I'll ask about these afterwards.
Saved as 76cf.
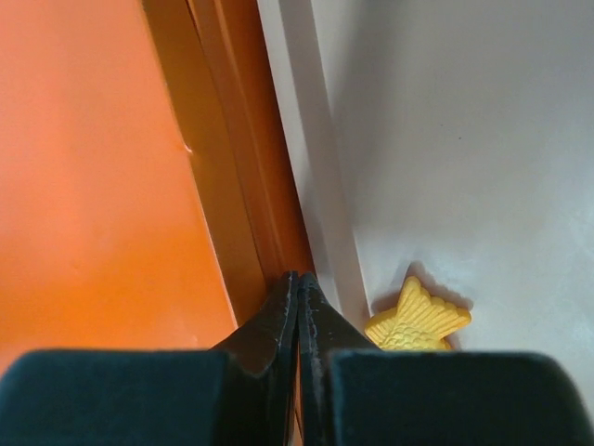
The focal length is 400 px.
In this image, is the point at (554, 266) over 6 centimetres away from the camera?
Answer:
Yes
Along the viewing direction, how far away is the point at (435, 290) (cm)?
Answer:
Approx. 16.1 centimetres
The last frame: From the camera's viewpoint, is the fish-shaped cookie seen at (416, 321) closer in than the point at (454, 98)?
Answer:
No
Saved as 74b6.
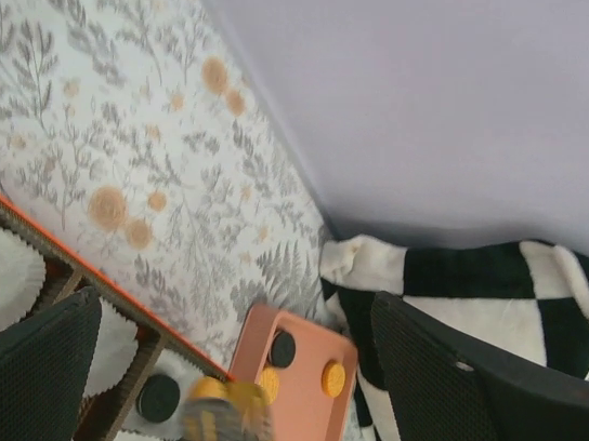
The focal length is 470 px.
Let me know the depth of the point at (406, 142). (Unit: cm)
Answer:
Approx. 56.6 centimetres
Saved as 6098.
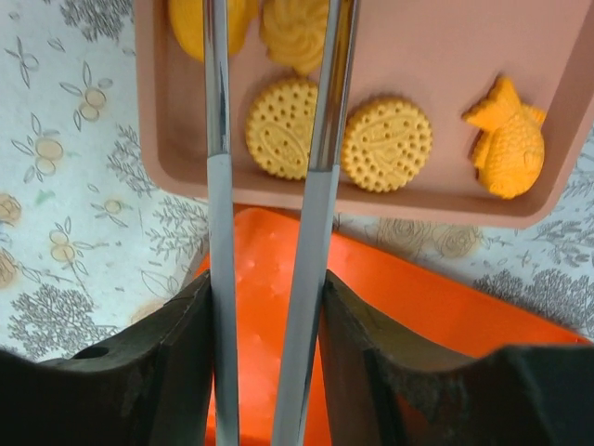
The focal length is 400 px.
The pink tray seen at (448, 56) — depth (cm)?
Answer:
Approx. 20.6 centimetres
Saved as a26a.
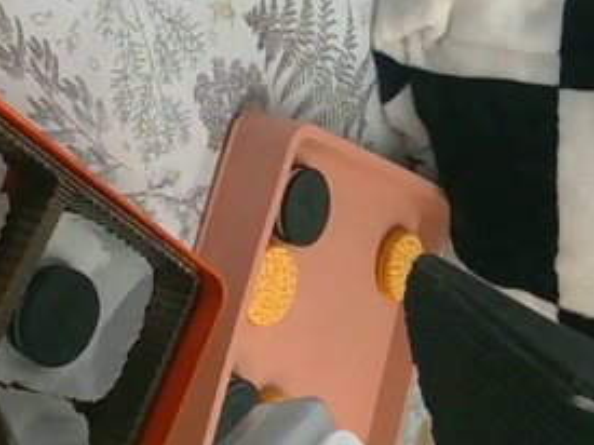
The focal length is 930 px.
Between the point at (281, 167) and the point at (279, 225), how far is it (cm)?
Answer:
Approx. 3.9 centimetres
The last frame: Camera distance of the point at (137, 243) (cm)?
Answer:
Approx. 42.2 centimetres
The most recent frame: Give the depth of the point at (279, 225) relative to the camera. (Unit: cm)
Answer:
Approx. 52.4 centimetres
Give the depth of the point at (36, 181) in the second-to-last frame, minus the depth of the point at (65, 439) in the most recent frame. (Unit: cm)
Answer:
-21.8 centimetres
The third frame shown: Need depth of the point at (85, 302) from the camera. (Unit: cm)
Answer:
Approx. 23.8 centimetres
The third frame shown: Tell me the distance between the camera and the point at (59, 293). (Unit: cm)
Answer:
Approx. 23.2 centimetres
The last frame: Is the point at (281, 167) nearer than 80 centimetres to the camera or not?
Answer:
Yes
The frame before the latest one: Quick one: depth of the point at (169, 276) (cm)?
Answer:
Approx. 24.4 centimetres
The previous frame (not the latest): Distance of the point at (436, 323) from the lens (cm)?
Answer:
Approx. 30.0 centimetres
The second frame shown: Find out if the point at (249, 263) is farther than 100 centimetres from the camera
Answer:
No
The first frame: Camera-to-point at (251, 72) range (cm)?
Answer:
Approx. 13.2 centimetres
